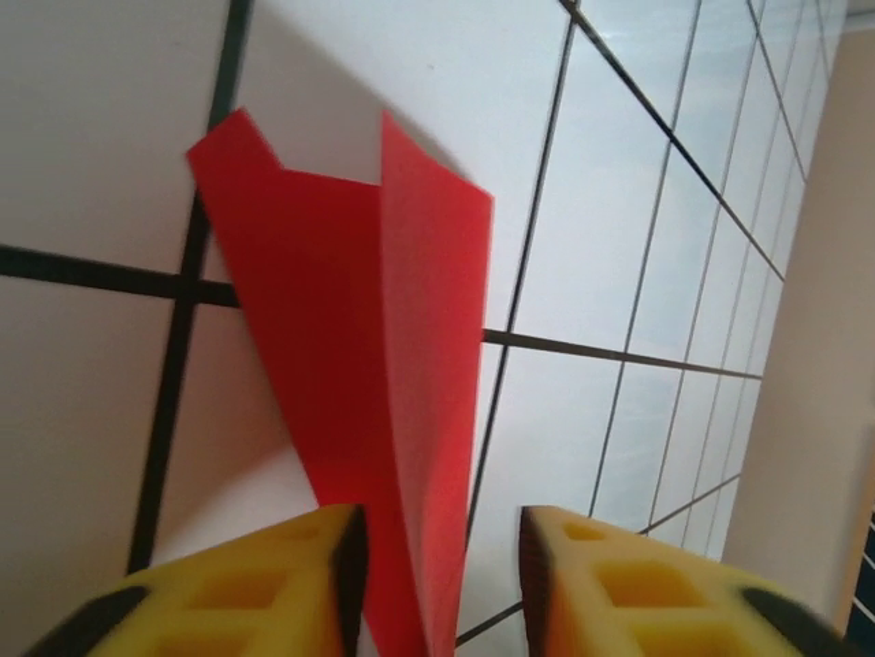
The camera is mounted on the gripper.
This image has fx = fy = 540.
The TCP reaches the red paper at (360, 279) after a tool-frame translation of 1.6 cm to the left, 3.5 cm up and 2.8 cm forward.
